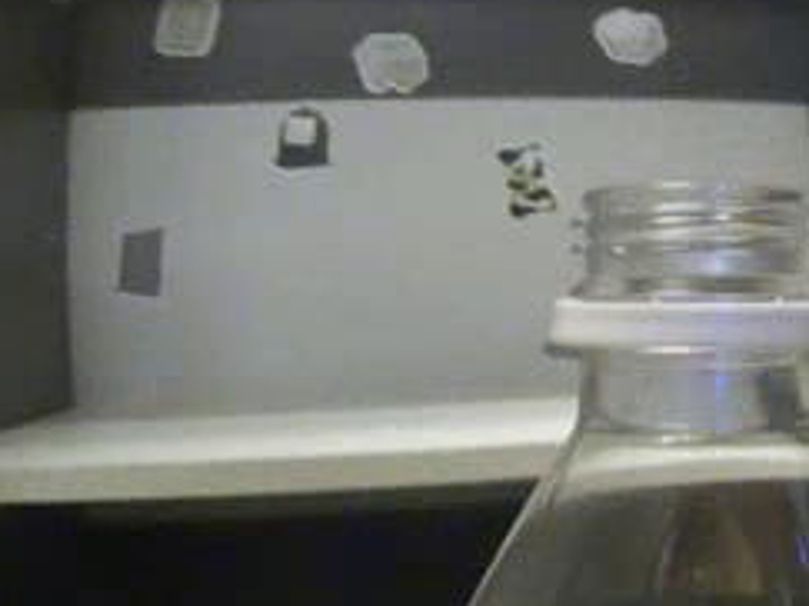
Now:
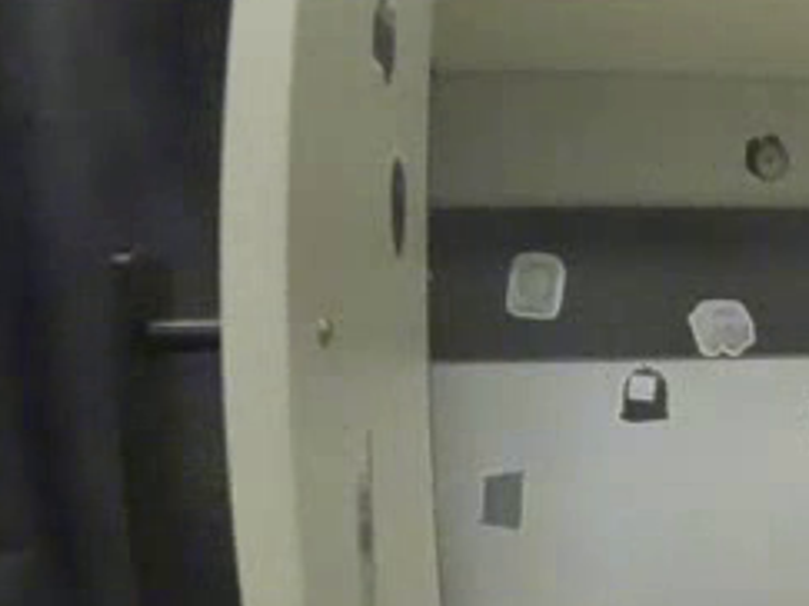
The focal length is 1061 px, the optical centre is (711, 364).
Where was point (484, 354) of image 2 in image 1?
[127, 99]
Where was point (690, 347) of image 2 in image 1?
[355, 85]
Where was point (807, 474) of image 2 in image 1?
[492, 228]
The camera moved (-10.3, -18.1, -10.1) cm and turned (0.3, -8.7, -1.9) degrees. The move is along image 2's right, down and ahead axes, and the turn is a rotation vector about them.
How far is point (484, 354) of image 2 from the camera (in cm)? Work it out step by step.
Match in image 1: (127, 99)
Lens distortion: too large to triangulate
Estimated depth ≈ 70.7 cm
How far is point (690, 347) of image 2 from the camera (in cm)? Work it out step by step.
Match in image 1: (355, 85)
Lens distortion: too large to triangulate
Estimated depth ≈ 73.5 cm
